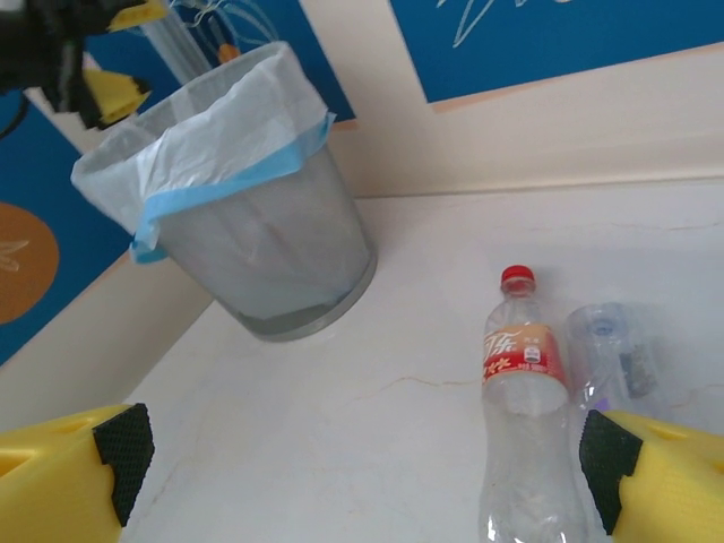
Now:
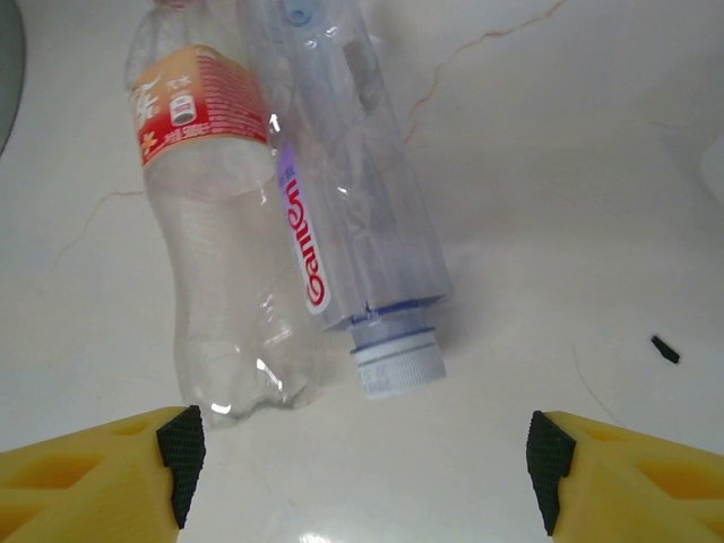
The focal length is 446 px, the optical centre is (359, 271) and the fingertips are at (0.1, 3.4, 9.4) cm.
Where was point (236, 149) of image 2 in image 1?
[555, 387]
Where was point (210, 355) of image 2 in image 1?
[515, 504]
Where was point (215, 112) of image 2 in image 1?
[550, 363]
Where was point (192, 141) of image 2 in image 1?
[534, 373]
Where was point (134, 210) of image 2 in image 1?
[428, 395]
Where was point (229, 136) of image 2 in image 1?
[555, 378]
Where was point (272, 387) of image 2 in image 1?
out of view
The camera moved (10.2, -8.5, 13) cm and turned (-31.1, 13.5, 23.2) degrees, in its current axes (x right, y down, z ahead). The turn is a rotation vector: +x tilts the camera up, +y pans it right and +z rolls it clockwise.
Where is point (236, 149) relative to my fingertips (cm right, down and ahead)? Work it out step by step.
In image 1: (555, 387)
Lens distortion: small
With the camera's turn undone = (555, 387) rotated by (31.1, -13.5, -23.2) degrees = (426, 80)
Shift in x = 426 − 236 = 190 px
Pixels from centre = 426 − 359 = 67 px
Depth = (focal length × move right − pixels from centre × move ahead) ÷ shift = (446 × 10.2 − 67 × 13) ÷ 190 = (4549.2 − 871) ÷ 190 = 3678.2 ÷ 190 = 19.4 cm
Right of the camera = (x − centre x) × depth ÷ focal length = (236 − 359) × 19.4 ÷ 446 = -5.4 cm
Down from the camera = (y − centre y) × depth ÷ focal length = (149 − 271) × 19.4 ÷ 446 = -5.3 cm
Offset = (right, down, depth) − fingertips = (-5.4, -5.3, 19.4) − (0.1, 3.4, 9.4) = (-5.5, -8.7, 10.0) cm
Would closing now pinch that exact spot? no
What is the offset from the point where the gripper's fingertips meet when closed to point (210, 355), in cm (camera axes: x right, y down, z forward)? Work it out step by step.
In image 1: (515, 504)
Lens distortion: small
With the camera's turn undone = (515, 504) rotated by (31.1, -13.5, -23.2) degrees = (418, 196)
Shift in x = 418 − 210 = 208 px
Pixels from centre = 418 − 359 = 59 px
Depth = (focal length × move right − pixels from centre × move ahead) ÷ shift = (446 × 10.2 − 59 × 13) ÷ 208 = (4549.2 − 767) ÷ 208 = 3782.2 ÷ 208 = 18.2 cm
Right of the camera = (x − centre x) × depth ÷ focal length = (210 − 359) × 18.2 ÷ 446 = -6.1 cm
Down from the camera = (y − centre y) × depth ÷ focal length = (355 − 271) × 18.2 ÷ 446 = 3.4 cm
Offset = (right, down, depth) − fingertips = (-6.1, 3.4, 18.2) − (0.1, 3.4, 9.4) = (-6.2, 0.0, 8.8) cm
Would closing now pinch that exact spot? no
